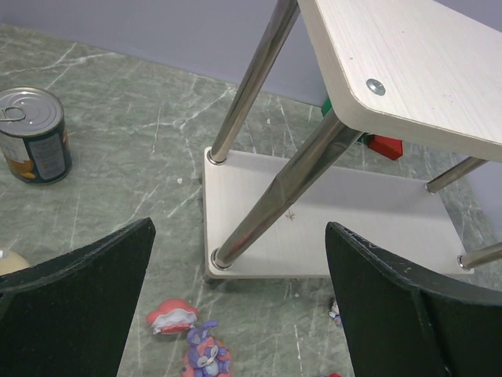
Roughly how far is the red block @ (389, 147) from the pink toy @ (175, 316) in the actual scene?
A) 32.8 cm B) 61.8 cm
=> B
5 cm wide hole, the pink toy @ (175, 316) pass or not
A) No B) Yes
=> B
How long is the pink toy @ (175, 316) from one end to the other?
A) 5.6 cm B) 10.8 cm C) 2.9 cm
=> A
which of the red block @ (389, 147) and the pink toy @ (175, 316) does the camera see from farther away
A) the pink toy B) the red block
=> B
